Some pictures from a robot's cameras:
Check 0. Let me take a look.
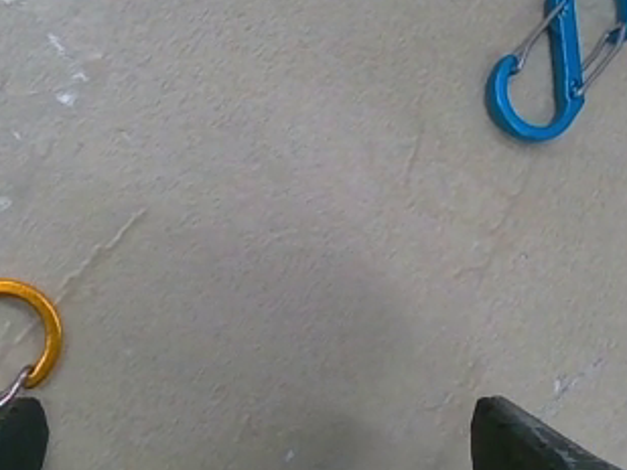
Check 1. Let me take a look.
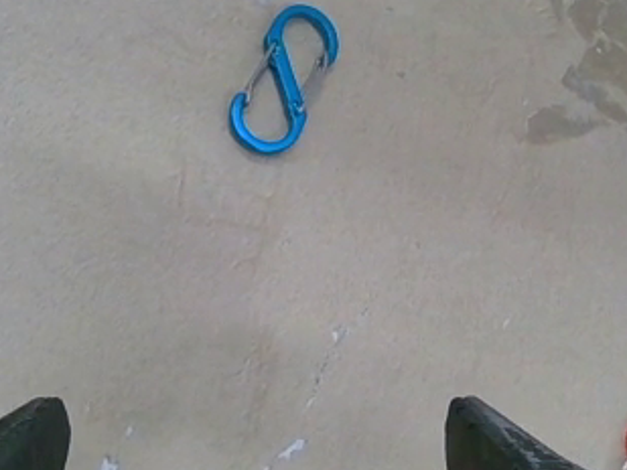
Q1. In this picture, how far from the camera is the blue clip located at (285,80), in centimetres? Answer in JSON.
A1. {"value_cm": 24.3}

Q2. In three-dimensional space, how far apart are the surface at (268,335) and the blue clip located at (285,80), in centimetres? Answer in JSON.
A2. {"value_cm": 7.8}

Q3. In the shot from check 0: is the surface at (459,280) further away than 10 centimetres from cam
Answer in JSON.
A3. {"value": true}

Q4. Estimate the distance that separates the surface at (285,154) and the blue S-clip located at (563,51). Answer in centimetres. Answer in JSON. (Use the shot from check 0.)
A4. {"value_cm": 7.2}

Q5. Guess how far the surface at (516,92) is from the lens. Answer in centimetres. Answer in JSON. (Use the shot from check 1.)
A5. {"value_cm": 28.6}

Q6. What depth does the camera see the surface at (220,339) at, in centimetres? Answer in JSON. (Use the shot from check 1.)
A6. {"value_cm": 22.7}

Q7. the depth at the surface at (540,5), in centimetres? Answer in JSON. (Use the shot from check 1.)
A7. {"value_cm": 29.7}

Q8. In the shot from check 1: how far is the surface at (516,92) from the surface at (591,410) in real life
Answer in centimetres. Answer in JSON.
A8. {"value_cm": 11.6}

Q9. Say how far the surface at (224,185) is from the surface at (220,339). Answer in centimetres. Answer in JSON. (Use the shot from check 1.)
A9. {"value_cm": 4.6}

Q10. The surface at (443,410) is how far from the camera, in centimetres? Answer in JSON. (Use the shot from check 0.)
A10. {"value_cm": 17.8}

